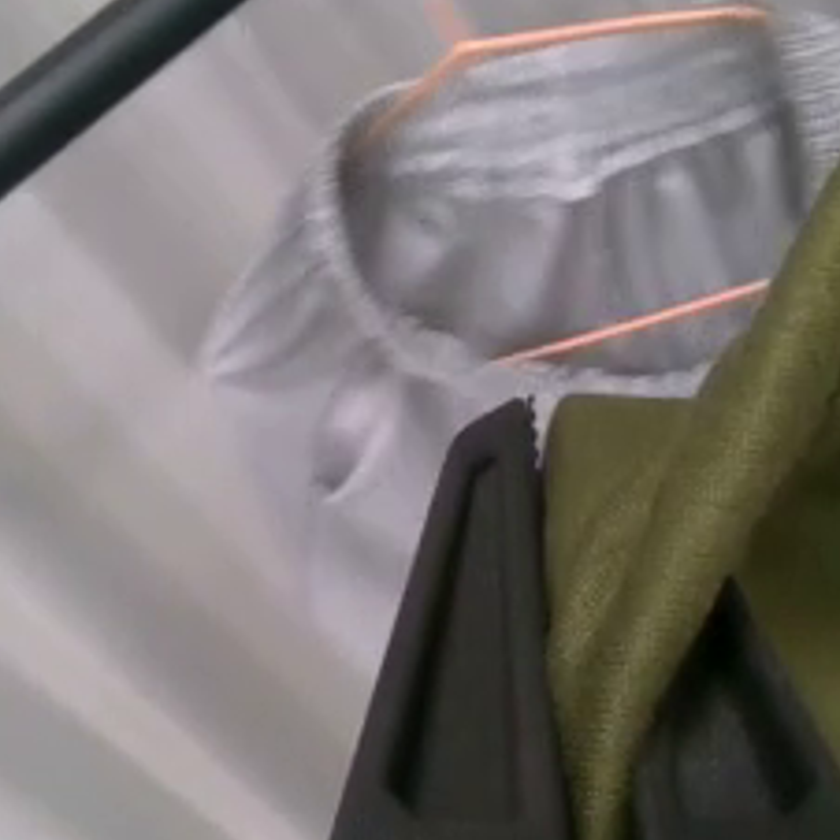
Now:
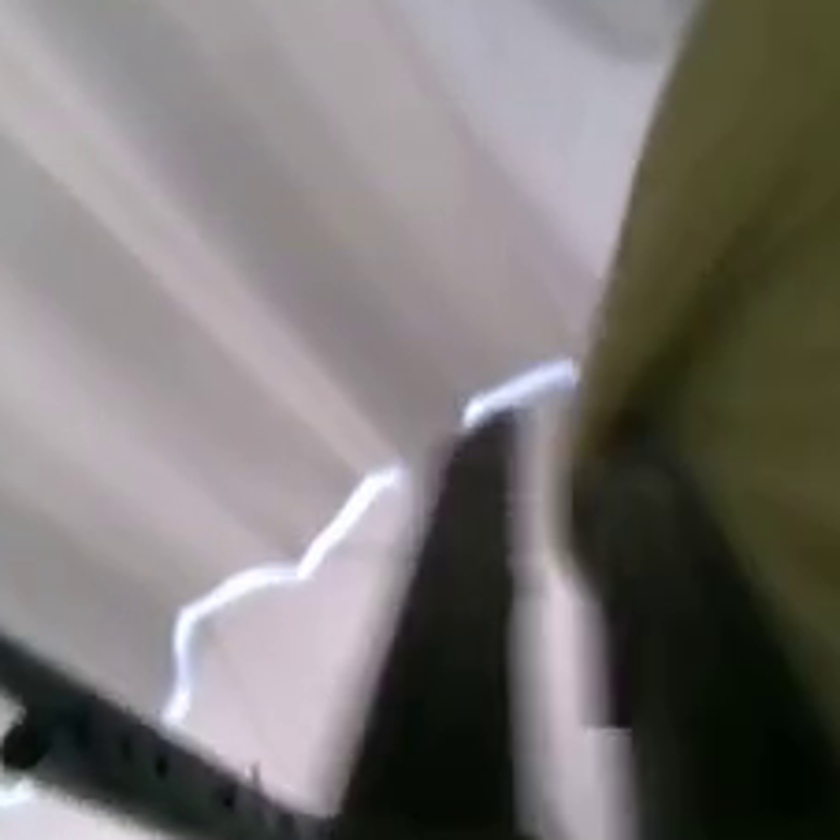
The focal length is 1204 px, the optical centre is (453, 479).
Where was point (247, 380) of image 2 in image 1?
out of view
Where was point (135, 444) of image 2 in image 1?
out of view
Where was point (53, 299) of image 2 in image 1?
out of view
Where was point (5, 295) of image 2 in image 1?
out of view
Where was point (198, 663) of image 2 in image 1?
out of view
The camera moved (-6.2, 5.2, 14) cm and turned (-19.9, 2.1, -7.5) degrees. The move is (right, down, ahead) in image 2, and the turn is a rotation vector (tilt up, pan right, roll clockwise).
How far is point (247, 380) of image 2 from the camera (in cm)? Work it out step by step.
In image 1: out of view, so can't triangulate
Estimated depth ≈ 125.6 cm
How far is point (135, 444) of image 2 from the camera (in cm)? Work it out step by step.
In image 1: out of view, so can't triangulate
Estimated depth ≈ 121.8 cm
